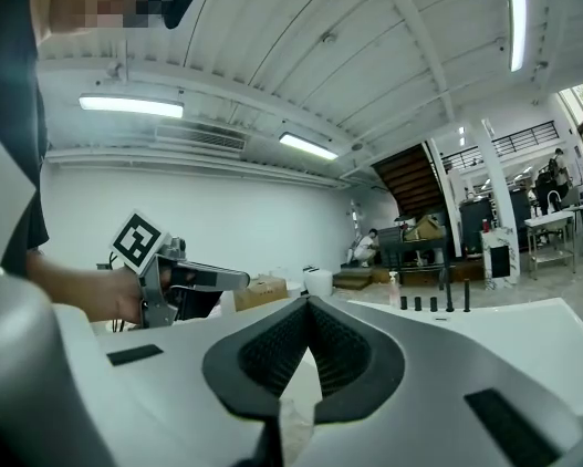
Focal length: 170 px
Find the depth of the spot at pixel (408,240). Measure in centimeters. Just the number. 284.9
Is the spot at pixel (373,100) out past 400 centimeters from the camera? no
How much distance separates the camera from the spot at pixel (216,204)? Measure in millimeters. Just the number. 2859
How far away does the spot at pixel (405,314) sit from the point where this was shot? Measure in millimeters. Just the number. 913
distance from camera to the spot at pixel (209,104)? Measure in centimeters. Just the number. 170.1
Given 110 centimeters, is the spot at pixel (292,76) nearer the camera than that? no
